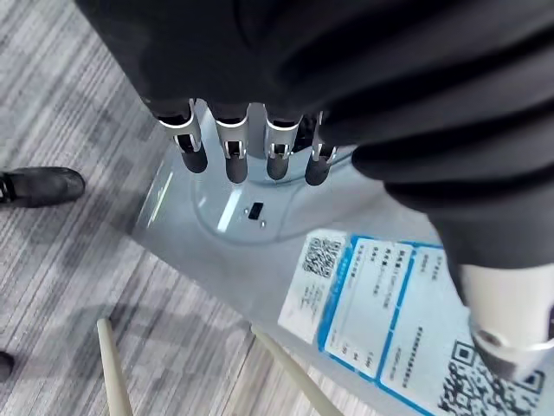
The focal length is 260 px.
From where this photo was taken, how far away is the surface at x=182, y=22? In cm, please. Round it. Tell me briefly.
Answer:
In camera coordinates, the surface at x=182, y=22 has a depth of 5 cm.
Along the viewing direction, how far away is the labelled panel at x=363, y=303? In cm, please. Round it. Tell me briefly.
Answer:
From the lens, the labelled panel at x=363, y=303 is about 12 cm away.
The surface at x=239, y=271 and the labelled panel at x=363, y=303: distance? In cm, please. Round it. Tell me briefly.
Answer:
Straight-line distance, the surface at x=239, y=271 to the labelled panel at x=363, y=303: 12 cm.
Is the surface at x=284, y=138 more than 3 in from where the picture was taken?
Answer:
Yes.
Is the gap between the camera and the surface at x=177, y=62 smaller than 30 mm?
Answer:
No.
